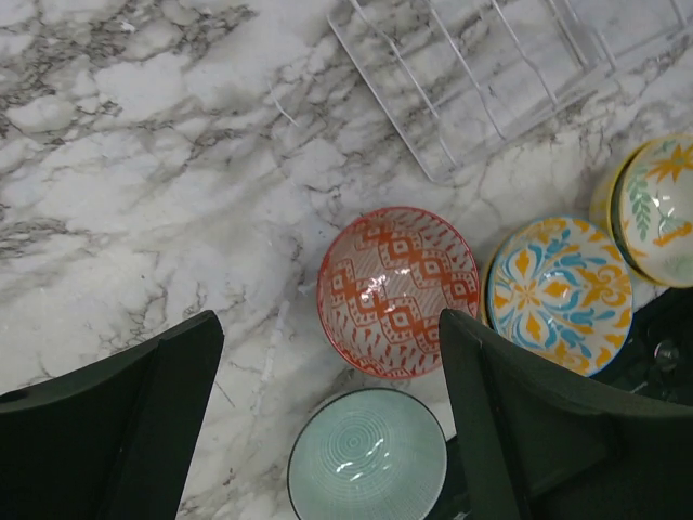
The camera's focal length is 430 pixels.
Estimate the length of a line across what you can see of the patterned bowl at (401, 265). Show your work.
True size ≈ 11.6 cm
Edges: (346, 359), (445, 222)
Size in pixels = √((445 − 346)² + (359 − 222)²) = 169 px
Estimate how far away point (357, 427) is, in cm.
33.2
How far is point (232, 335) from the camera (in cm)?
31.8
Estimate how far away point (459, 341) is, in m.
0.124
